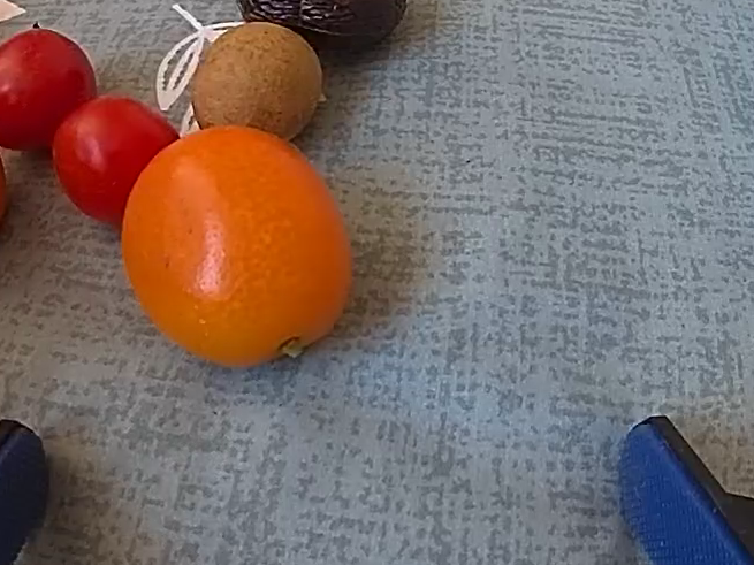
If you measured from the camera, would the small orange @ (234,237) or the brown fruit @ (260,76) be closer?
the small orange
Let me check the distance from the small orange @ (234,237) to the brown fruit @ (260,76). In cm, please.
approximately 4.4 cm
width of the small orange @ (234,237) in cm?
approximately 3.5 cm
